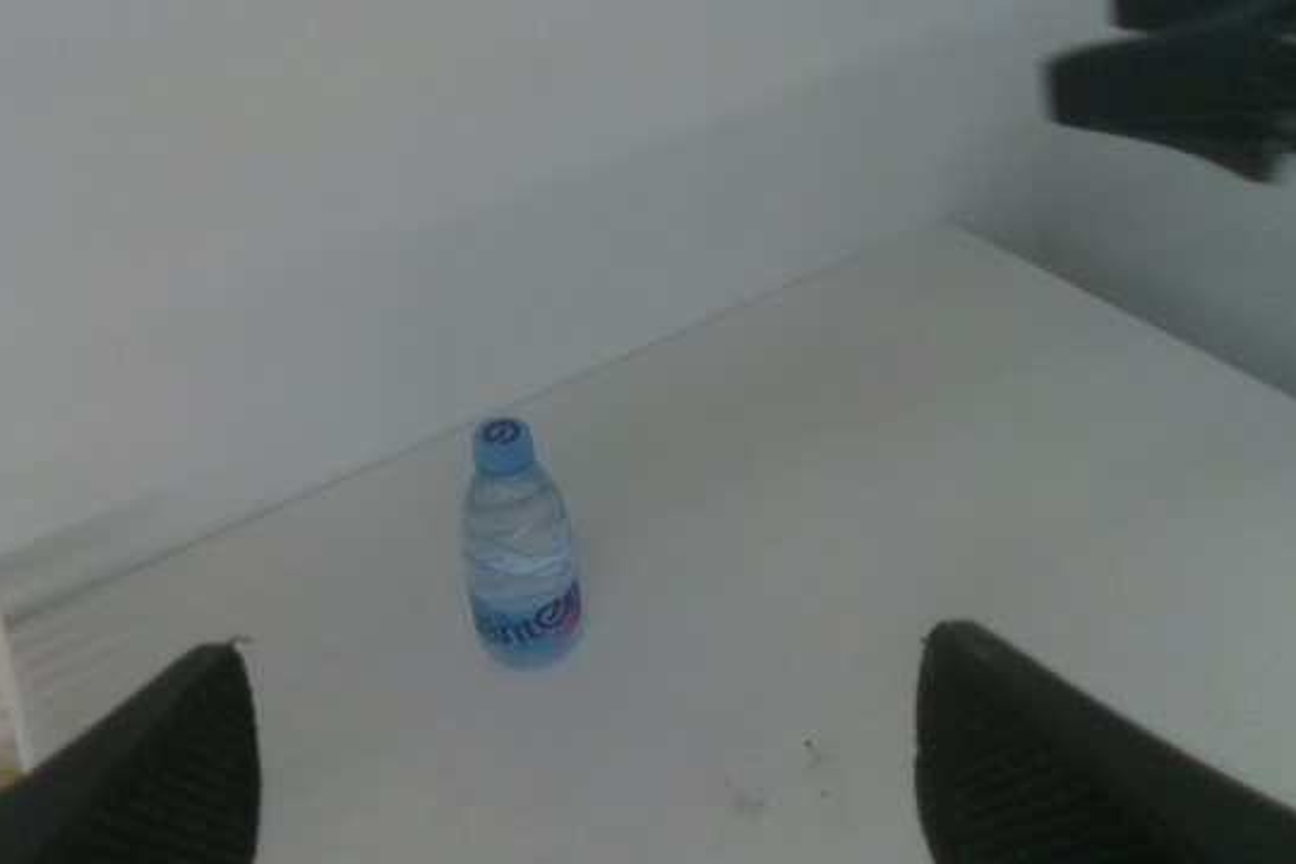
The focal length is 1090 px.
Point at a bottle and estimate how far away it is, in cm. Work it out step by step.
Location: (517, 529)
Opposite edges: (463, 548), (573, 536)
Apparent size = √((573 - 463)² + (548 - 536)²) = 111 px
Actual size ≈ 6.0 cm
Depth = focal length · actual size / apparent size = 1090 · 6.0 / 111 = 58.9 cm
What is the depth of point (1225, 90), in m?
0.305
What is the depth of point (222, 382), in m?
0.707
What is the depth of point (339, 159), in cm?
66.3
